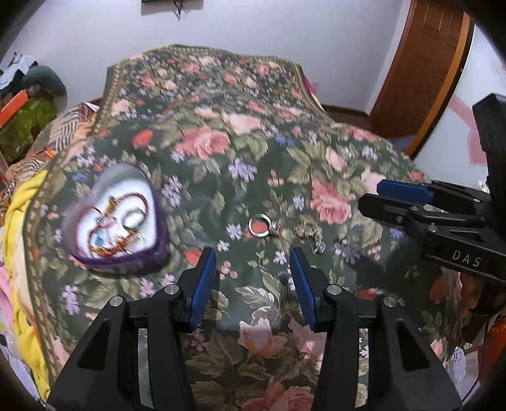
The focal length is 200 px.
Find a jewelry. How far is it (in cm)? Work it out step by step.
Location: (273, 230)
Edge pixels: (248, 225), (281, 225)
Apparent size = 281 − 248 = 33 px
Real size ≈ 3.2 cm
Distance = focal length × real size ÷ apparent size = 200 × 3.2 ÷ 33 = 19.4 cm
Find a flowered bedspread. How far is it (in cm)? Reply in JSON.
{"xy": [227, 133], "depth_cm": 22.1}
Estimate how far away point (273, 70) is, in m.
0.60
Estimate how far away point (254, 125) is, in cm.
24.5
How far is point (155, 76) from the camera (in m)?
0.43
